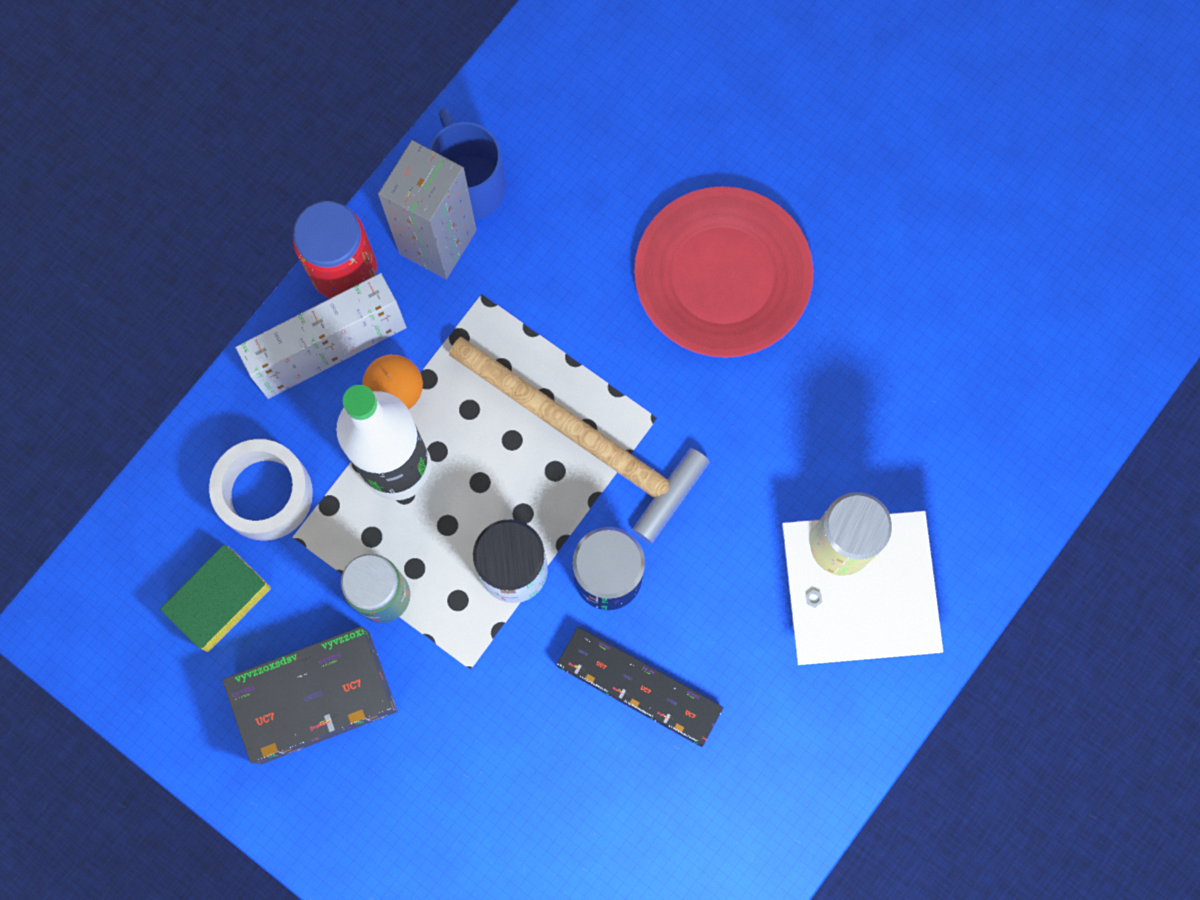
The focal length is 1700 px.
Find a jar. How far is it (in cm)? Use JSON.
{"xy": [375, 588], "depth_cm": 172.3}
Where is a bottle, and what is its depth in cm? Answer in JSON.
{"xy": [383, 443], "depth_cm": 165.5}
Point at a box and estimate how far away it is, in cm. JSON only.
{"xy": [428, 209], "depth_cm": 173.2}
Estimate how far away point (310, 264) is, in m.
1.80
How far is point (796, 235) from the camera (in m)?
1.91
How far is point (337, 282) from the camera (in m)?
1.84
